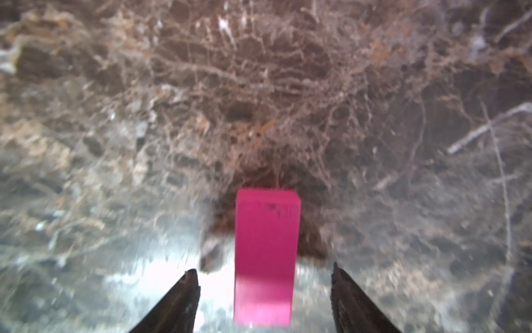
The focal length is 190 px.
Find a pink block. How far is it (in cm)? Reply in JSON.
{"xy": [268, 209], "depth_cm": 8.1}
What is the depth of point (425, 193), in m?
0.097
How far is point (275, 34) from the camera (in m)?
0.082
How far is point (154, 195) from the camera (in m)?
0.094
